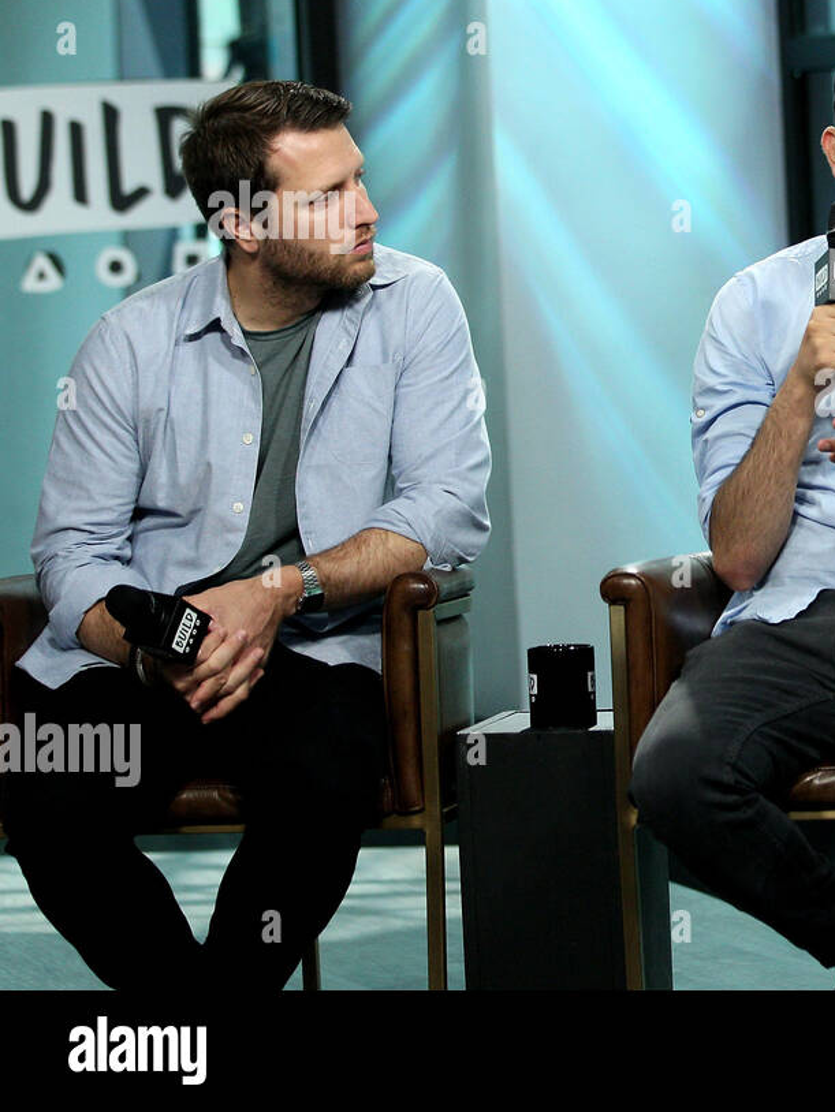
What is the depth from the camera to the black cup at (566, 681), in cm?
577.5
